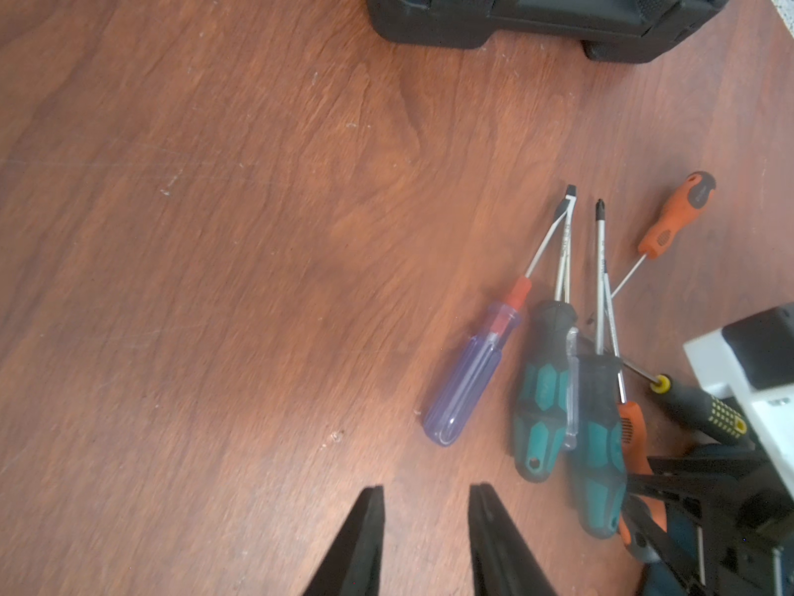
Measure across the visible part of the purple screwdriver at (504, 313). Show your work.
Actual size ≈ 17.9 cm
Edges: (433, 440), (575, 190)
Apparent size = √((575 − 433)² + (440 − 190)²) = 288 px
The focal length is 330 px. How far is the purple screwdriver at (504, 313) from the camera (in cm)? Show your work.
Distance from the camera = focal length × actual size / apparent size = 330 × 17.9 / 288 = 20.5 cm
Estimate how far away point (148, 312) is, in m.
0.14
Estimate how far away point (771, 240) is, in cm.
35.8
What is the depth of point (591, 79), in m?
0.26
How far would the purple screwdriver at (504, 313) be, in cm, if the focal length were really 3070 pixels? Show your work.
Distance from the camera = focal length × actual size / apparent size = 3070 × 17.9 / 288 = 190.8 cm
